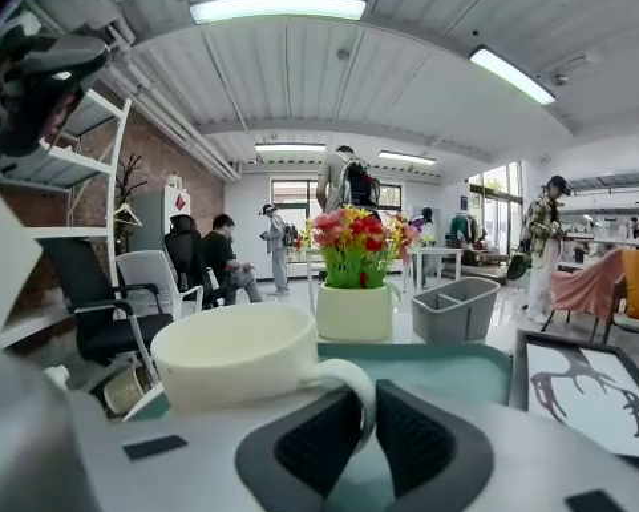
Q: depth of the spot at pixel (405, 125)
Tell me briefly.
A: The camera is 9.9 feet from the spot at pixel (405, 125).
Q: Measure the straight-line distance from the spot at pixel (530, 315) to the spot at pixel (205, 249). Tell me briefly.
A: approx 11.9 feet
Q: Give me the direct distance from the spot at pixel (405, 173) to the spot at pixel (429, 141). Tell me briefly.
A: The distance is about 5.1 feet.
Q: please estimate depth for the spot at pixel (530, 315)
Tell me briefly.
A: The camera is 4.5 feet from the spot at pixel (530, 315).
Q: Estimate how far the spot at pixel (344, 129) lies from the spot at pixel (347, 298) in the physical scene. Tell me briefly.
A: Around 11.9 feet.
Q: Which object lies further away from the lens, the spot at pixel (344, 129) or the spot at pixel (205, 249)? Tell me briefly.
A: Looks like the spot at pixel (344, 129).
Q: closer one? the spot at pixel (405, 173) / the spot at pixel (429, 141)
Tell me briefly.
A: the spot at pixel (429, 141)
